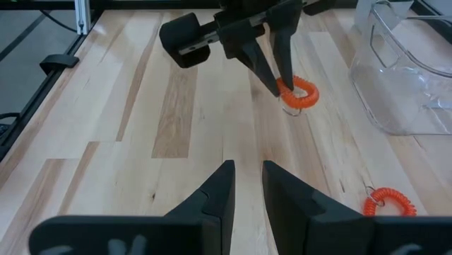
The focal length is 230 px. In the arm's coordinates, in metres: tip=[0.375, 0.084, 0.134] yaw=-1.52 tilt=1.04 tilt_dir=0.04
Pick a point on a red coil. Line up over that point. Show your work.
Red coil: pixel (383, 193)
Spot straight below the gripper: (235, 243)
Gap right in the image: about 0.165 m
Gap up in the image: about 0.049 m
Image right, in the arm's axes = (cos(yaw), sin(yaw)) = (cos(-1.52), sin(-1.52)) = (0.051, -0.999)
Image up, in the arm's axes = (-sin(yaw), cos(yaw)) = (0.999, 0.051)
Move = gap right * image right + gap up * image up = 0.165 * (0.051, -0.999) + 0.049 * (0.999, 0.051) = (0.057, -0.162) m
Goal = tip + move = (0.375, 0.084) + (0.057, -0.162) = (0.432, -0.078) m
Distance to move = sqrt(0.057^2 + (-0.162)^2) = 0.172 m
Lined up to begin with (within 0.02 m)? 0.172 >= 0.02, so no
